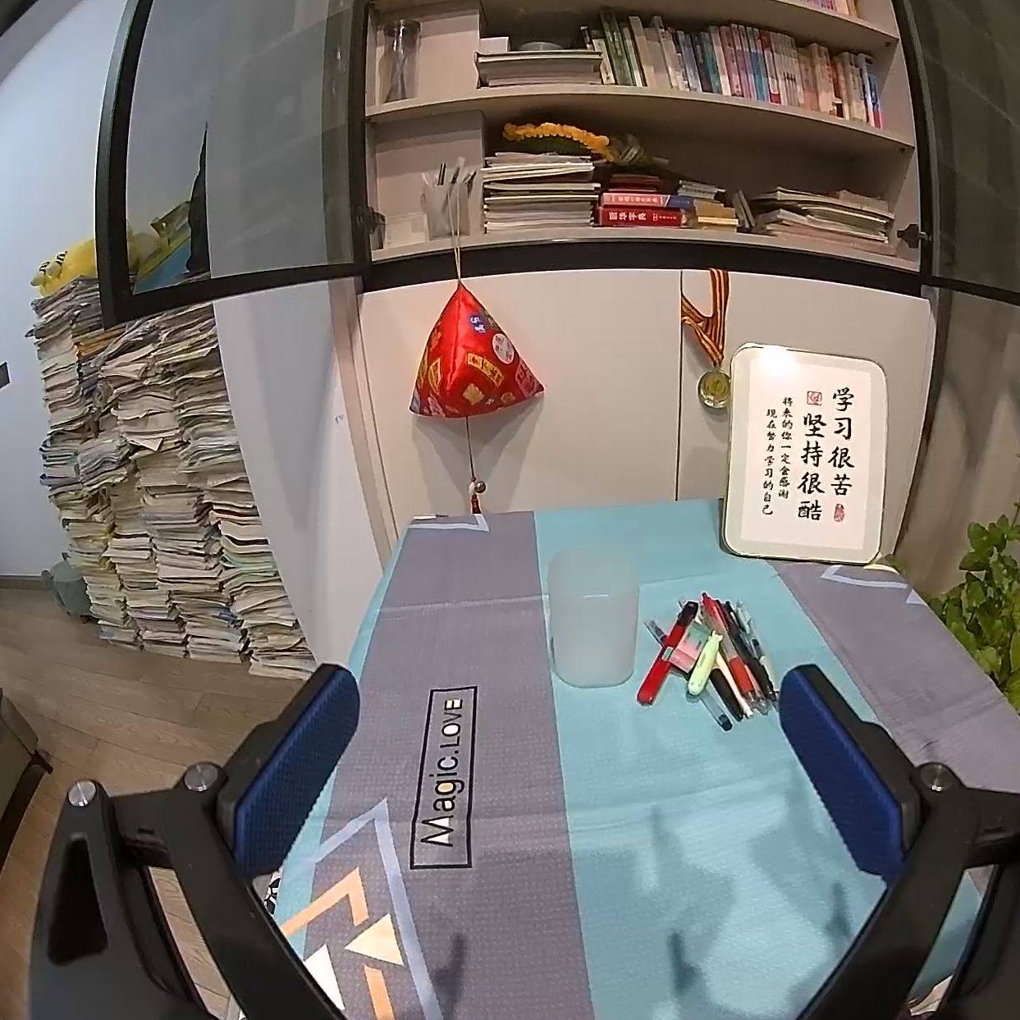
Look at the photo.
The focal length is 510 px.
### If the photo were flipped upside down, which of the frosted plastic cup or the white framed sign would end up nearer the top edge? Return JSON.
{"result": "the frosted plastic cup"}

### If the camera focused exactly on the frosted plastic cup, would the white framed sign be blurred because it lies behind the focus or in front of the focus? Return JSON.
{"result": "behind the focus"}

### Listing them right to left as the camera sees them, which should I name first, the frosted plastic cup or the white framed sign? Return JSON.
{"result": "the white framed sign"}

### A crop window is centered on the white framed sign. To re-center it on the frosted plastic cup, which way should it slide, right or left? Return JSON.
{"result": "left"}

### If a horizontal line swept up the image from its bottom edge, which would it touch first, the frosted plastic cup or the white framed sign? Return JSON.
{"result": "the frosted plastic cup"}

